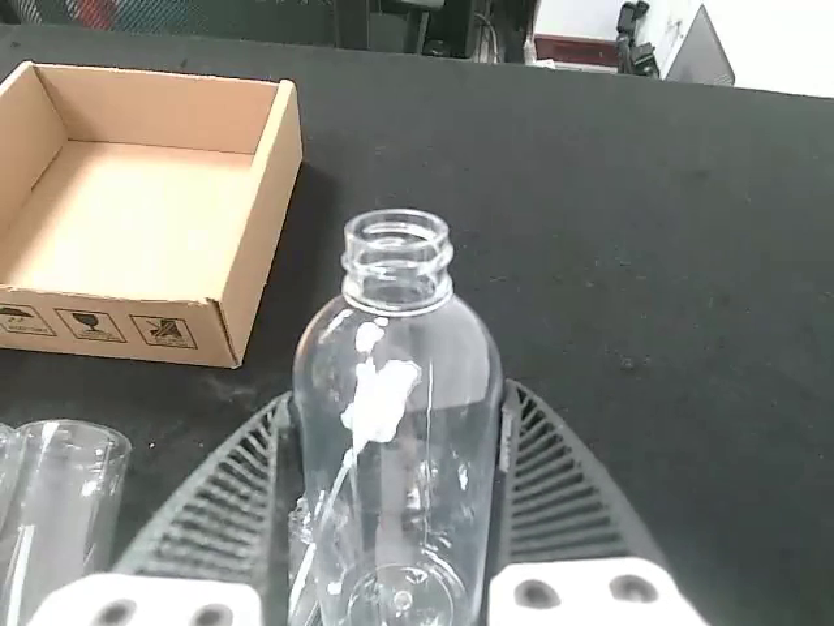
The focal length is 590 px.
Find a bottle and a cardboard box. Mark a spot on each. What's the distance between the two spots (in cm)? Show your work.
Bottle: pixel (398, 381), depth ≈ 10.3 cm
Cardboard box: pixel (146, 181), depth ≈ 32.6 cm
Difference across the image ≈ 16.4 cm
Depth difference = 32.6 - 10.3 = 22.3 cm
Total distance = √(difference across the image² + depth difference²) = √(16.4² + 22.3²) = 27.7 cm
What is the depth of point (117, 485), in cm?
22.4
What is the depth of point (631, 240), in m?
0.305
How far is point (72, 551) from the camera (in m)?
0.204
